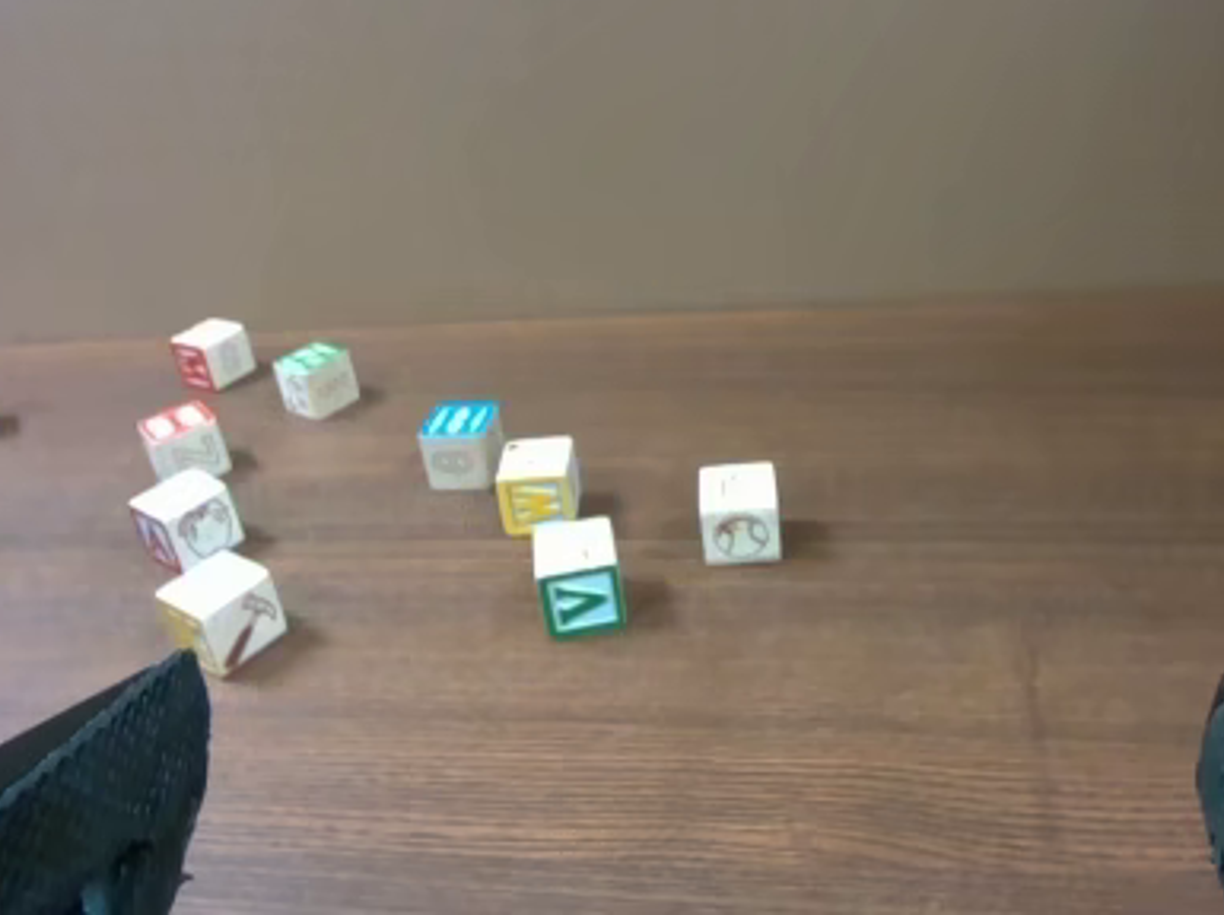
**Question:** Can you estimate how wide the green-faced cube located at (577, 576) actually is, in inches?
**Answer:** ~1.1 inches.

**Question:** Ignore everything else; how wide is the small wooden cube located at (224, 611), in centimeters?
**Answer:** ~3.8 centimeters.

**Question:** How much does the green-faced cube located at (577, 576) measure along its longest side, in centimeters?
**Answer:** ~4.1 centimeters.

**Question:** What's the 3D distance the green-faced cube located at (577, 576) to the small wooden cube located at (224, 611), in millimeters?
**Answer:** ~127 millimeters.

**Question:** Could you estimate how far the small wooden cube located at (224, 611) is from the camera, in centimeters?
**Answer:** ~36.8 centimeters.

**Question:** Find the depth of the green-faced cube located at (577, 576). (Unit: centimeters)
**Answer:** ~36.9 centimeters.

